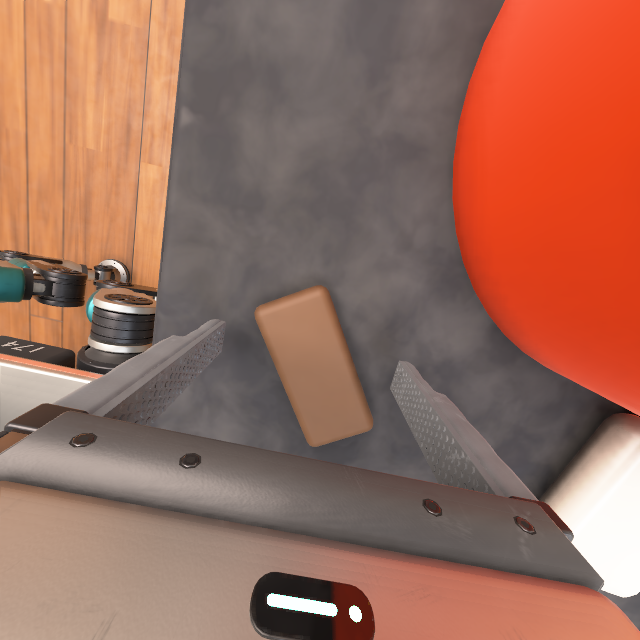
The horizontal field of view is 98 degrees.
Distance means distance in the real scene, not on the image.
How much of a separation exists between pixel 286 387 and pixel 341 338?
5.9 cm

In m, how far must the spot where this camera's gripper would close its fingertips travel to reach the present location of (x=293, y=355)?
0.014

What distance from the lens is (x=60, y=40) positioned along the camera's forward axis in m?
0.768

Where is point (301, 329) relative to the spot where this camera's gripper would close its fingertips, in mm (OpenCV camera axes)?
(-7, -20, 0)

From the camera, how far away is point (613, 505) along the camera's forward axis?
224mm

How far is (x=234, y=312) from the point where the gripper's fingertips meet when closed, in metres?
0.070

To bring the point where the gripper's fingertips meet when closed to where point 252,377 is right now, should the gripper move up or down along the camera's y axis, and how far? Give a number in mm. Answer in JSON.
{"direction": "down", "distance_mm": 22}

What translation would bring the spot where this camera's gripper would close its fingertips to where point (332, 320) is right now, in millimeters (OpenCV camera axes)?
(16, -26, 0)

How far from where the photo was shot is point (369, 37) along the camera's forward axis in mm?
176

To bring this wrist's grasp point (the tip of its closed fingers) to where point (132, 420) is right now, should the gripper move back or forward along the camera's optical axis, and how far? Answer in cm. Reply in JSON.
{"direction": "back", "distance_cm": 10.3}

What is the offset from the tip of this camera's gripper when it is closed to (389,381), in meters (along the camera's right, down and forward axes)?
(0.066, 0.025, 0.028)

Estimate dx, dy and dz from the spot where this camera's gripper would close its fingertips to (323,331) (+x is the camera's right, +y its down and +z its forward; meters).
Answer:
(0.010, -0.018, 0.001)

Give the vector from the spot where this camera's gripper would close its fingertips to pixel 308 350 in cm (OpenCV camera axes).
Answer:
(-0.2, -0.4, 0.4)

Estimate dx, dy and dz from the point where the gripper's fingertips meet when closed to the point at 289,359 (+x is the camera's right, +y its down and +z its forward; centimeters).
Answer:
(-1.6, 0.4, 0.6)

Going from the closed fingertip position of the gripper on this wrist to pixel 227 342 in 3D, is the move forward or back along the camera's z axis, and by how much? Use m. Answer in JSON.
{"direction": "forward", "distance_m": 0.020}

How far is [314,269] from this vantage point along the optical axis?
0.212 m

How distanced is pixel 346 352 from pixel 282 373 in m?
0.052

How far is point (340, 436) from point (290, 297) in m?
0.122

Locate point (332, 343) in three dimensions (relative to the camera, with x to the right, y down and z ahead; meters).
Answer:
(0.009, 0.018, 0.210)

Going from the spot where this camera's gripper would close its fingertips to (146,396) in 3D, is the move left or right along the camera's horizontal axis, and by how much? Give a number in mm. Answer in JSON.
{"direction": "left", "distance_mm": 61}
